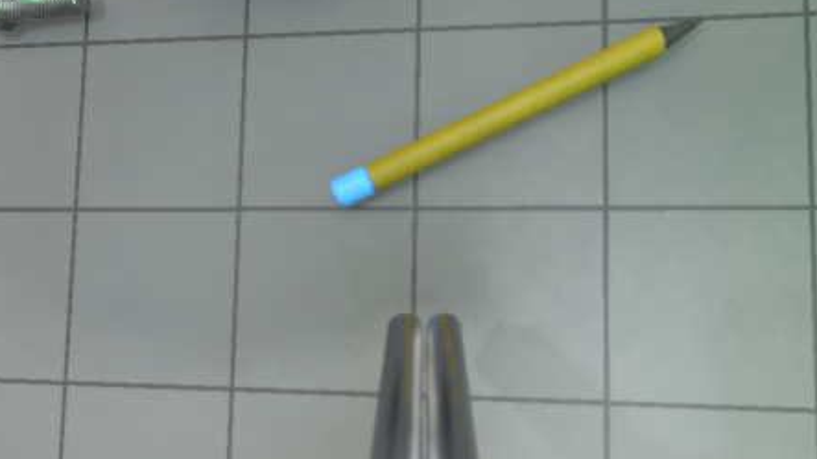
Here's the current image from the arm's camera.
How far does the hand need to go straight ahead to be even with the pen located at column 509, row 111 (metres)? 0.053 m
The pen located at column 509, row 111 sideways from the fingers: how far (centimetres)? 2.6 cm to the right
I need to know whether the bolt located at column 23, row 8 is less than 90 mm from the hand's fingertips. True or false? false
